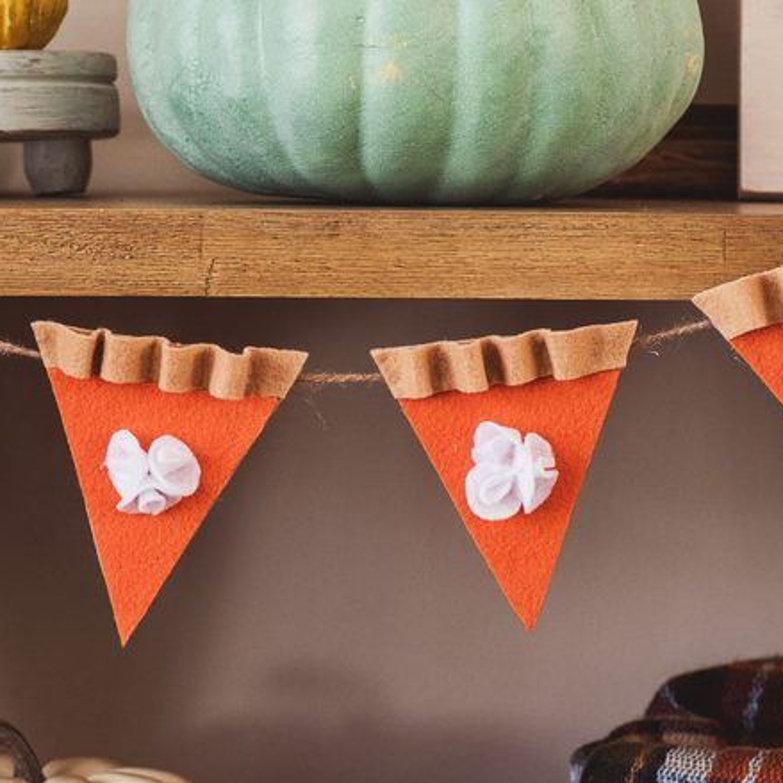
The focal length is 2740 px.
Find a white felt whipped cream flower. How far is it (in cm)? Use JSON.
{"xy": [509, 473], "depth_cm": 124.7}
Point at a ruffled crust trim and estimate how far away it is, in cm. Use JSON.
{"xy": [168, 364], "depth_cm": 124.3}
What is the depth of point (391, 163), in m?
1.27
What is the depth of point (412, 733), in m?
1.60
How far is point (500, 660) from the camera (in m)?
1.60
